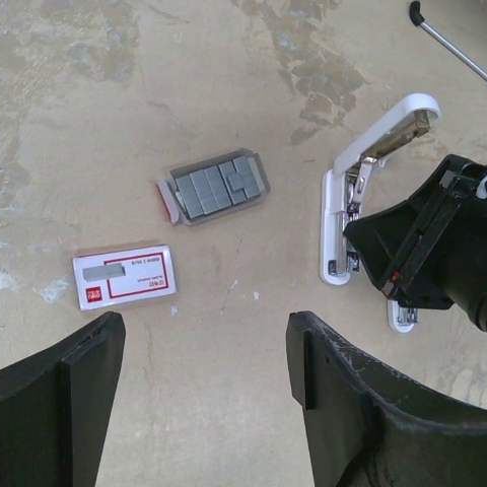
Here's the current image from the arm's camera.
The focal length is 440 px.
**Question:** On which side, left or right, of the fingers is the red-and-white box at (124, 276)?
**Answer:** left

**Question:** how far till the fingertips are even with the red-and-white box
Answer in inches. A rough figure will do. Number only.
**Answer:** 4

